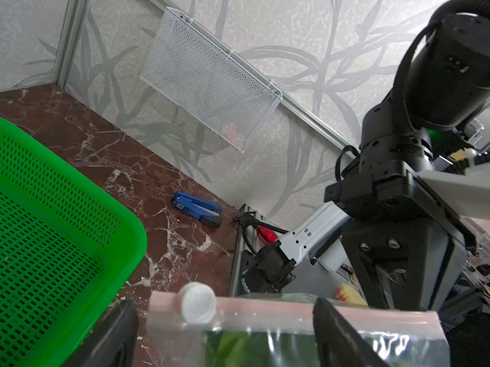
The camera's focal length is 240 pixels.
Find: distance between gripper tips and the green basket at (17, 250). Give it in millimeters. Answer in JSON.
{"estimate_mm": 433}
